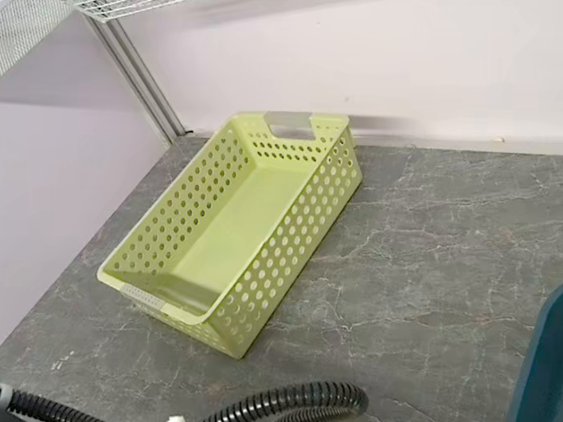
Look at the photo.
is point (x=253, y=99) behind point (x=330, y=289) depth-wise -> Yes
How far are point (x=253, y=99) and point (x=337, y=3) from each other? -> Approximately 234 mm
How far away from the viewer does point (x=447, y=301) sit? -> Approximately 508 mm
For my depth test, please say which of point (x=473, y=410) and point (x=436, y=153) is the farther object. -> Point (x=436, y=153)
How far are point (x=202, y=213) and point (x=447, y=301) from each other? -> Approximately 364 mm
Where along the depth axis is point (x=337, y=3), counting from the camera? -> Approximately 655 mm
